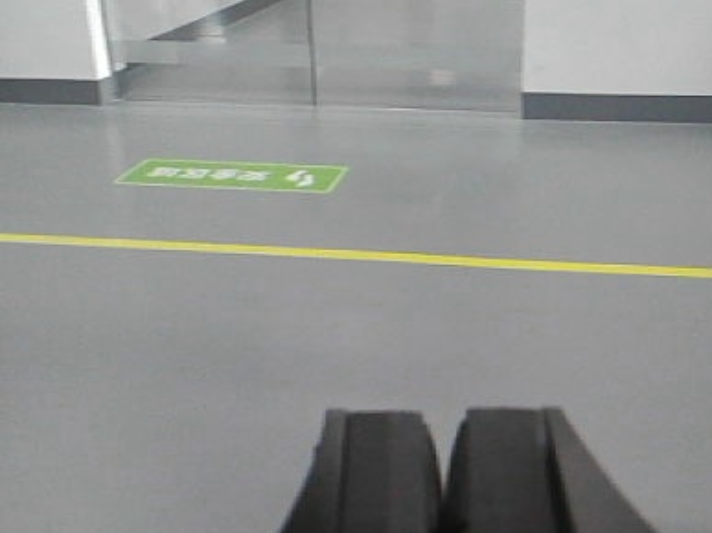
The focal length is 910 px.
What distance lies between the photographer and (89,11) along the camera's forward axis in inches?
152.39

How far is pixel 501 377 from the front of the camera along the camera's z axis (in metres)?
1.857

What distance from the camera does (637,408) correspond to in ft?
5.682

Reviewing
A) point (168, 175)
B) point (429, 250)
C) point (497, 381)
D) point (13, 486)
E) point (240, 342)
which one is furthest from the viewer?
point (168, 175)

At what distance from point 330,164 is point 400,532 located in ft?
10.165

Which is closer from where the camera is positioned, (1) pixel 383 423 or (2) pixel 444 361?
(1) pixel 383 423

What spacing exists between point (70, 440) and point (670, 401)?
3.732ft

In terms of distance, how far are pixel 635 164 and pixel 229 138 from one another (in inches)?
60.22

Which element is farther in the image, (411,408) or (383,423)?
(411,408)

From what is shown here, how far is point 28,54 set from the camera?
4001 millimetres

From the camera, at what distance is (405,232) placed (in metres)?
2.587

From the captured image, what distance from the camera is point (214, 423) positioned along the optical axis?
1.781m

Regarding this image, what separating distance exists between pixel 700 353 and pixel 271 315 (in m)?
0.975

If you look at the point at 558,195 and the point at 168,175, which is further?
the point at 168,175

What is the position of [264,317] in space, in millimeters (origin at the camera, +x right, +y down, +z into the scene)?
(-213, 118, 2169)

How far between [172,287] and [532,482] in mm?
2276

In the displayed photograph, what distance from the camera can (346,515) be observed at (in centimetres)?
11.3

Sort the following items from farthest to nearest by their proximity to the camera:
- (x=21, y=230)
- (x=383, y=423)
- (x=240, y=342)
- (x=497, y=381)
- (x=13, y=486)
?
(x=21, y=230) > (x=240, y=342) > (x=497, y=381) > (x=13, y=486) > (x=383, y=423)

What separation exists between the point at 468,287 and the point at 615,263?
40.9cm

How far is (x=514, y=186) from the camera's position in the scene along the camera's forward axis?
9.539 ft

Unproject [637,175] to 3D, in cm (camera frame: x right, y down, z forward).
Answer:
(93.4, -30.3, 294.6)

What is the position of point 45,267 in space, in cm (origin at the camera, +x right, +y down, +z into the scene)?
(-81.3, 0.0, 249.9)

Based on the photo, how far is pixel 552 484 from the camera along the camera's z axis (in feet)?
0.377
